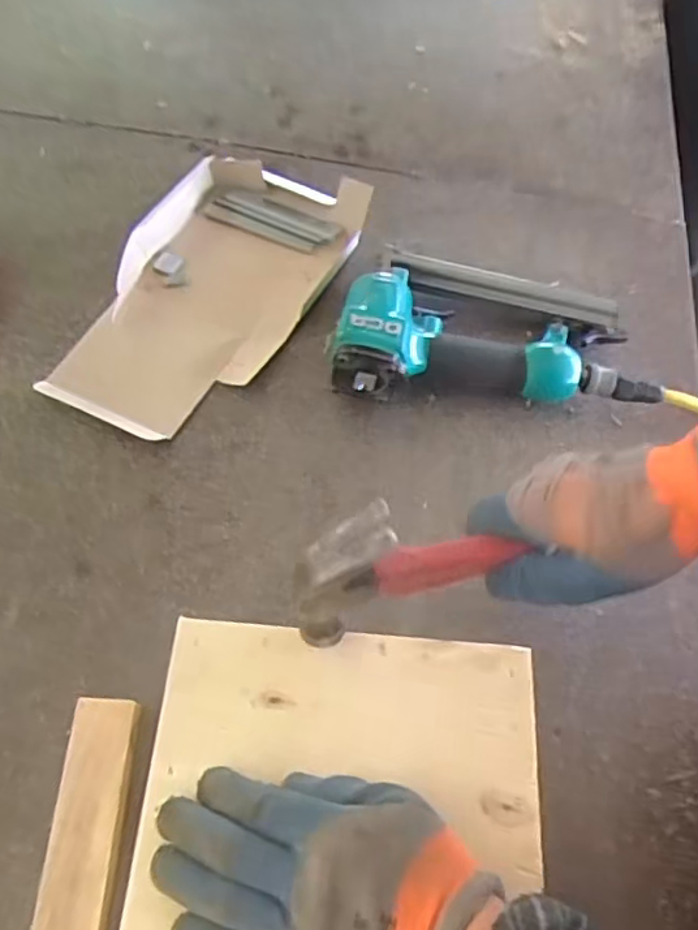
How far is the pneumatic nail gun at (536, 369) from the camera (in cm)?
59.9
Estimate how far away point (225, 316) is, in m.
0.603
